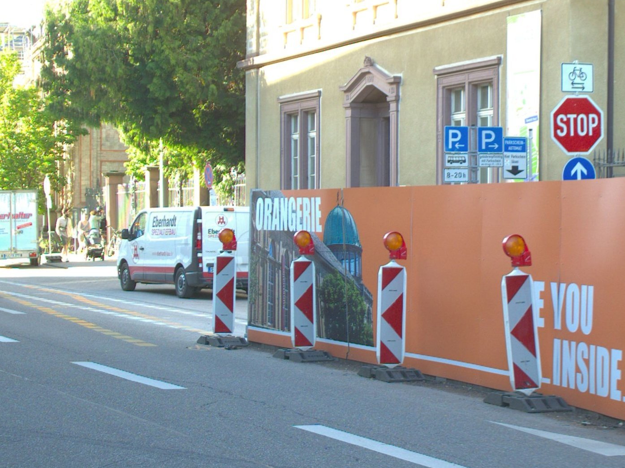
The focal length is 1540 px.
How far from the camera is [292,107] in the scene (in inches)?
1561

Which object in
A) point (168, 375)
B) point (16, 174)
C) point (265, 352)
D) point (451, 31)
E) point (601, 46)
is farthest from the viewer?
point (16, 174)

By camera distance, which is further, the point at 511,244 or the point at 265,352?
the point at 265,352

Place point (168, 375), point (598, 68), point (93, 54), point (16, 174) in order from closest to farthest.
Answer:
1. point (168, 375)
2. point (598, 68)
3. point (93, 54)
4. point (16, 174)

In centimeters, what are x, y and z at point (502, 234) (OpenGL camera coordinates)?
(181, 0, -1455)

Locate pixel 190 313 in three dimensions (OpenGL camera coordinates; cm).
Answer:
(-211, -137, -2657)

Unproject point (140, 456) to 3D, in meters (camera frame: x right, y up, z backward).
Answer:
(-1.10, -1.40, -9.77)

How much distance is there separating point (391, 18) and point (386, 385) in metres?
20.1

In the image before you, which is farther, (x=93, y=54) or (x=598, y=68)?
(x=93, y=54)

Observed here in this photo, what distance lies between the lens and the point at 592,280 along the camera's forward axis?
43.1ft

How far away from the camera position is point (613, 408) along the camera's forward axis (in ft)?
41.5

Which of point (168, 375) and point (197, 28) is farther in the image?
point (197, 28)

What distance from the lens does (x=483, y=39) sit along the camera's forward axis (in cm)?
3020

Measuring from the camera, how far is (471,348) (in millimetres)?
15353

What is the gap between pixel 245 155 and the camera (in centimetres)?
4456

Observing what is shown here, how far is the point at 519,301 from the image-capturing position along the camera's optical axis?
533 inches

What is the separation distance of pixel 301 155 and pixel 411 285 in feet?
77.4

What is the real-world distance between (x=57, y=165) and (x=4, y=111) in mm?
4696

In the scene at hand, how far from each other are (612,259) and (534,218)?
1433mm

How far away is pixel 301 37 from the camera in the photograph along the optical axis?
39.3 meters

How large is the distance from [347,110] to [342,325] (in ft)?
61.2

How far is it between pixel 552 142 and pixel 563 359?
14.6 m

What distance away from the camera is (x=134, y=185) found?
186 ft
